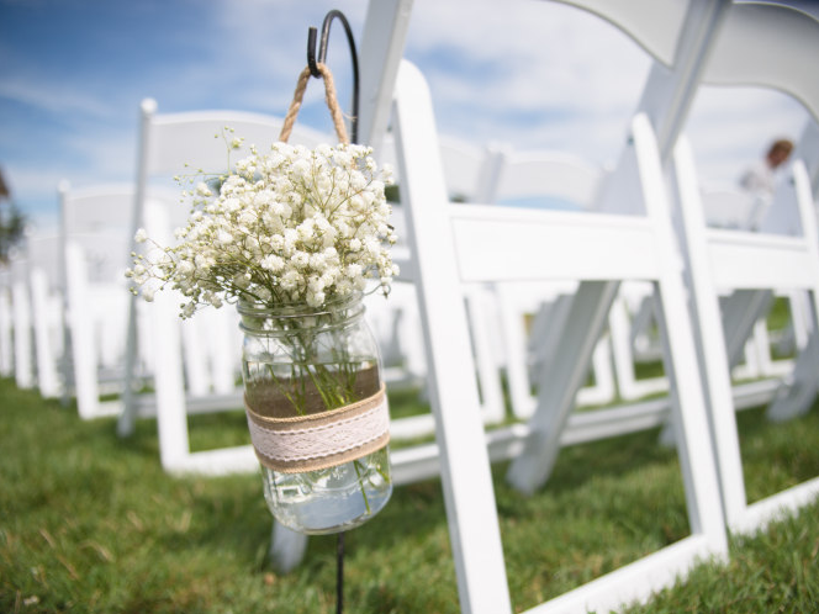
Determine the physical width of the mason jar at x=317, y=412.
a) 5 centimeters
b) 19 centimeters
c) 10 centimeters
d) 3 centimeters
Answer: c) 10 centimeters
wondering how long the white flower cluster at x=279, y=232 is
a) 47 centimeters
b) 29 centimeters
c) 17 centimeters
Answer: c) 17 centimeters
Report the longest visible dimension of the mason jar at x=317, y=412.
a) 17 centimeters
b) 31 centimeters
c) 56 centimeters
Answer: a) 17 centimeters
